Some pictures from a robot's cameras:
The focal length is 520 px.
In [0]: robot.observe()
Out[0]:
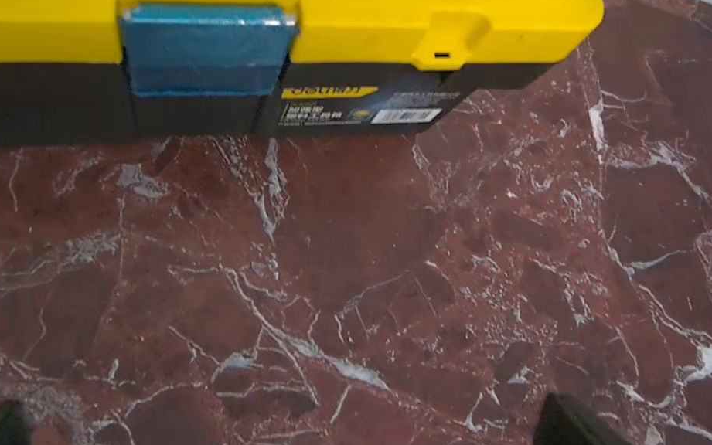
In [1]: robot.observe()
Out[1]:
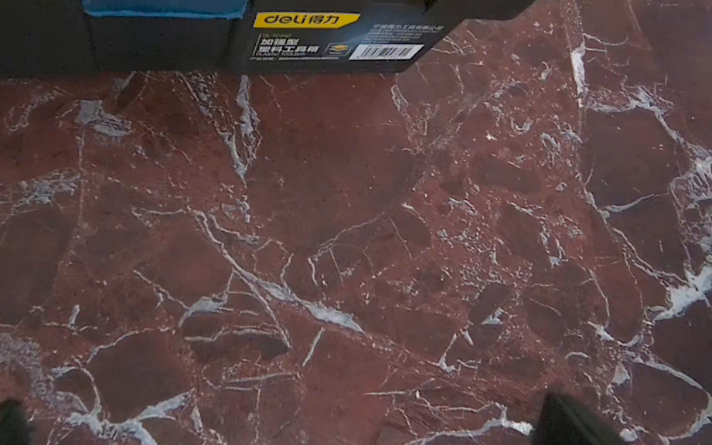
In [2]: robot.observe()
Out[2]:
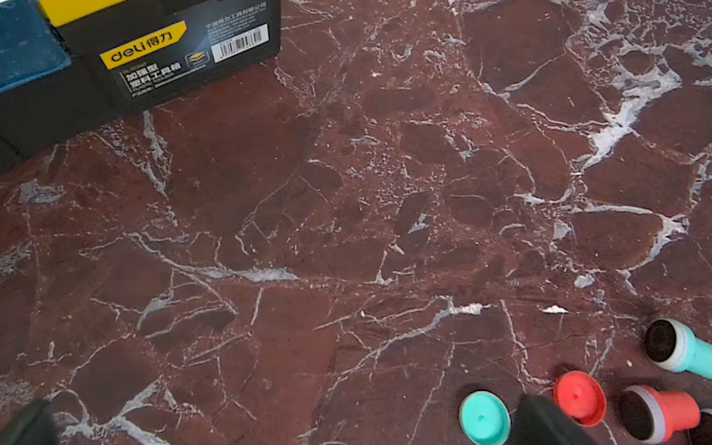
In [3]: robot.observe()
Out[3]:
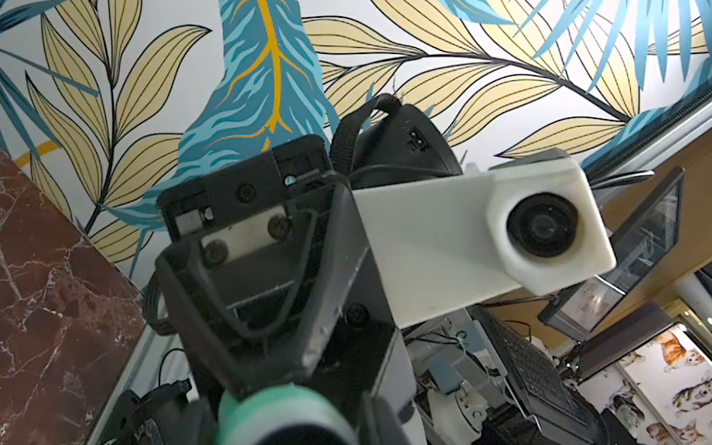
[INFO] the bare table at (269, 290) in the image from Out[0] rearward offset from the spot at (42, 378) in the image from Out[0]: 4.9 cm
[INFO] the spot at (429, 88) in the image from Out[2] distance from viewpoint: 39.2 cm
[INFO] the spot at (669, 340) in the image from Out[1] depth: 39.9 cm
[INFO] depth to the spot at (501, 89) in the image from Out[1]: 38.5 cm
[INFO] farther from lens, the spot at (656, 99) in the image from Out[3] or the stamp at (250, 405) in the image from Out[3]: the spot at (656, 99) in the image from Out[3]
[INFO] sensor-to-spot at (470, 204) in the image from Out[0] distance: 38.0 cm
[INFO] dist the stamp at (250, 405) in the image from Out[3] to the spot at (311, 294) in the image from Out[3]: 3.6 cm
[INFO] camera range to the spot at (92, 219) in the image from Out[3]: 82.2 cm
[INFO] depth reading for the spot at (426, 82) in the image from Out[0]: 28.5 cm
